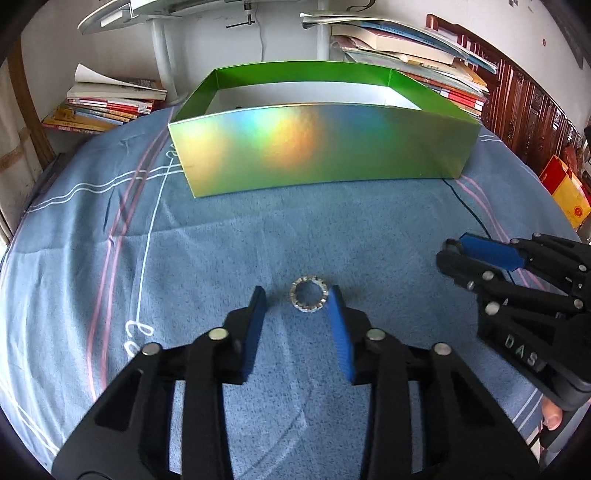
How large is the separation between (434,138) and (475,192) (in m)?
0.087

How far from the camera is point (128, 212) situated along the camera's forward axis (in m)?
0.176

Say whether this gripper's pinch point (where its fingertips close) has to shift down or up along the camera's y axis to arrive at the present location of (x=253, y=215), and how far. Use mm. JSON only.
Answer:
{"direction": "up", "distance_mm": 49}

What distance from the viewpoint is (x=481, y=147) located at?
243 millimetres

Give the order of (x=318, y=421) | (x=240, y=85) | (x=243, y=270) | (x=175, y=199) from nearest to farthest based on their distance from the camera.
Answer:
(x=318, y=421) < (x=243, y=270) < (x=175, y=199) < (x=240, y=85)

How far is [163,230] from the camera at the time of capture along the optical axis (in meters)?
0.162

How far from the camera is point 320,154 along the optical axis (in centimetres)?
16.5

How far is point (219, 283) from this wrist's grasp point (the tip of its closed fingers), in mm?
48

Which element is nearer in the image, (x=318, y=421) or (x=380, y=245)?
(x=318, y=421)

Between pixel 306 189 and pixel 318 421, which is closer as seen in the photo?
pixel 318 421

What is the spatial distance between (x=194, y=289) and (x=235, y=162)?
0.095 meters

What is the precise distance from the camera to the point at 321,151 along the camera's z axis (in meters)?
0.163

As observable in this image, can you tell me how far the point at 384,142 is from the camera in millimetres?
161

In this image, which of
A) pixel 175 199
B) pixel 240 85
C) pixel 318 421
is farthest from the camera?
pixel 240 85

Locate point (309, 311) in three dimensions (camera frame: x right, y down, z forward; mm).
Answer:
(8, 44, 124)

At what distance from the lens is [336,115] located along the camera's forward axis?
0.457 feet

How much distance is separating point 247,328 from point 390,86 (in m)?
0.387

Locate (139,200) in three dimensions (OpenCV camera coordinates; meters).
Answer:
(-0.155, -0.034, 0.186)

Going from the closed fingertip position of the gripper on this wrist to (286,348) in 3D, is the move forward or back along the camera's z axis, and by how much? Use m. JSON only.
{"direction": "back", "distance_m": 0.019}

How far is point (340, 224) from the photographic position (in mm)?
164

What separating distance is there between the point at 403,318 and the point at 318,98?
1.004ft

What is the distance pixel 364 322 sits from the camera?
0.279 feet

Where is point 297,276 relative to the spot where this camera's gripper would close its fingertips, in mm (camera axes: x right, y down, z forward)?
(2, -9, 9)

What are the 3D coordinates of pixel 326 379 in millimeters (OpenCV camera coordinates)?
(16, 76, 101)

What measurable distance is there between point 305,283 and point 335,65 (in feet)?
1.011

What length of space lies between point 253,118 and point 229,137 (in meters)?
0.022
